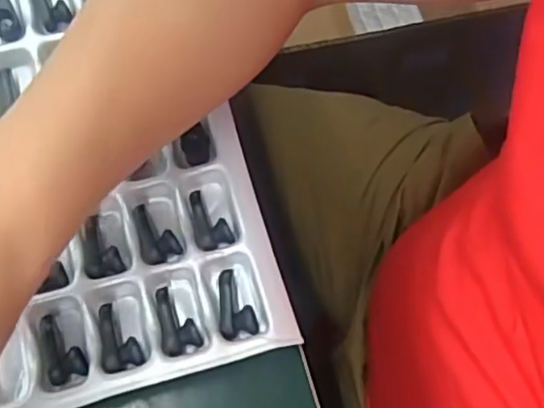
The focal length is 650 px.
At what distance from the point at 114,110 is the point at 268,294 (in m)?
0.124

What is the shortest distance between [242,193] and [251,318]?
0.229 ft

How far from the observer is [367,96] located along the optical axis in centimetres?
65.4

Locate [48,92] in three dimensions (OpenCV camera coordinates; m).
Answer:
(-0.094, -0.047, 0.269)

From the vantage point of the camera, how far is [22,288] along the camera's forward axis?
0.804 feet

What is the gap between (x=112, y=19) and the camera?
0.947 feet

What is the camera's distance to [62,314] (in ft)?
1.103

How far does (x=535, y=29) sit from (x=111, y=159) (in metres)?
0.194

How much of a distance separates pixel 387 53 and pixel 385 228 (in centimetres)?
18.6

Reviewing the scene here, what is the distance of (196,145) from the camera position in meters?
0.368

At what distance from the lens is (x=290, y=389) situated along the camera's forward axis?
0.325m

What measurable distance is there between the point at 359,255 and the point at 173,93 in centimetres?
33.2

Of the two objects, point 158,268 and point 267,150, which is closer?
point 158,268

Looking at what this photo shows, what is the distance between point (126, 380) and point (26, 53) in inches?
7.87

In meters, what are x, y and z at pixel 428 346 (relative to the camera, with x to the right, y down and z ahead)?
(0.091, 0.083, 0.381)

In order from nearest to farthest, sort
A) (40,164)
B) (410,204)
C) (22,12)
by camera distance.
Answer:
(40,164) → (22,12) → (410,204)

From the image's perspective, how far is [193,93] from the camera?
318 millimetres

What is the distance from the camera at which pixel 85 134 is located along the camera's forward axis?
26.6 centimetres

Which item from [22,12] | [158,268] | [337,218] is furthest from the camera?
[337,218]

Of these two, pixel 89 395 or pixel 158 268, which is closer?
pixel 89 395

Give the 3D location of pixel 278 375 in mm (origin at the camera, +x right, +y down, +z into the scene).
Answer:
(3, 87, 327)

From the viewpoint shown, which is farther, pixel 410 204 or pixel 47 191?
pixel 410 204

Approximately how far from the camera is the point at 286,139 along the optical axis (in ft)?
2.079
